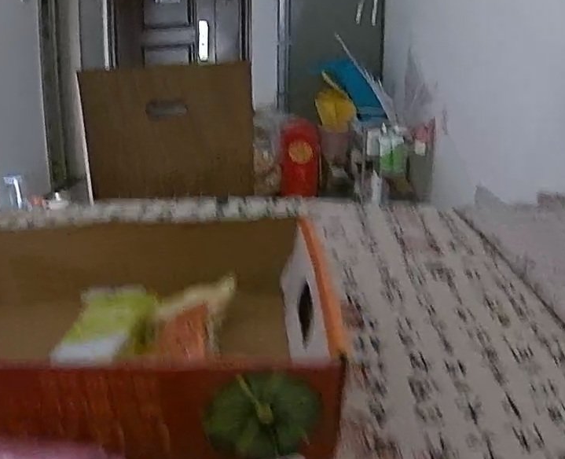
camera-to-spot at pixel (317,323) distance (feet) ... 1.1
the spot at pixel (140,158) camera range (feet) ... 4.2
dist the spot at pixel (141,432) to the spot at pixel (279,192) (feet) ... 5.9
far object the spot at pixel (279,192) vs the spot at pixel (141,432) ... spot at pixel (279,192)
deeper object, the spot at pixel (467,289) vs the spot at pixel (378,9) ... spot at pixel (378,9)
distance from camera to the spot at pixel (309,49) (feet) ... 10.2
